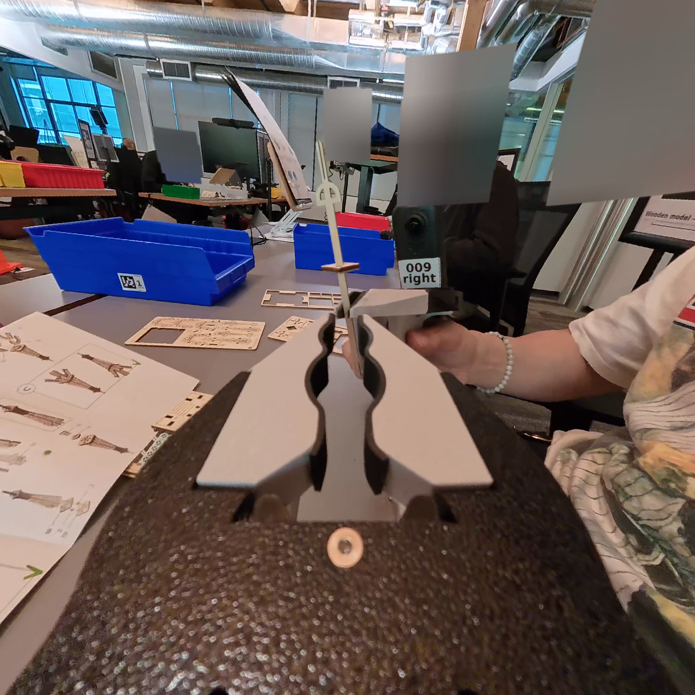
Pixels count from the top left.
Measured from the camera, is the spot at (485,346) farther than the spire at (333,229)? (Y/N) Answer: Y
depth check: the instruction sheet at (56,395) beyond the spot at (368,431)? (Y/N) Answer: Y
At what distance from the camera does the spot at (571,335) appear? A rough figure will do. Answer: ~36cm
